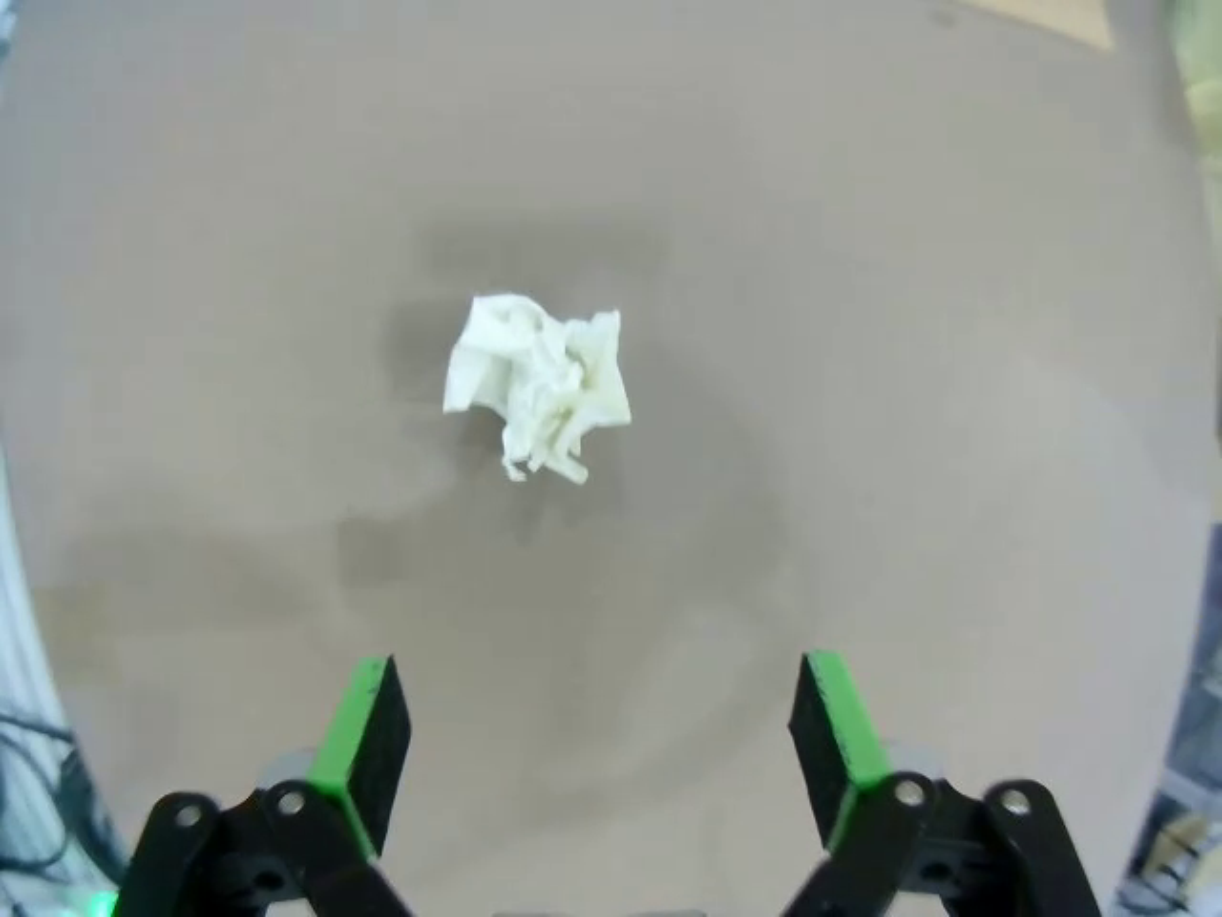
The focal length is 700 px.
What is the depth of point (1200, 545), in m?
0.29
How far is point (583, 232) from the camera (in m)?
0.22
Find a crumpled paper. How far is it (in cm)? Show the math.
Position in the image: (539, 383)
Edges: (446, 383), (627, 394)
Apparent size = √((627 − 446)² + (394 − 383)²) = 181 px
Physical size ≈ 5.7 cm
Depth = focal length × physical size / apparent size = 700 × 5.7 / 181 = 22.0 cm
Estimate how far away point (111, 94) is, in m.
0.19
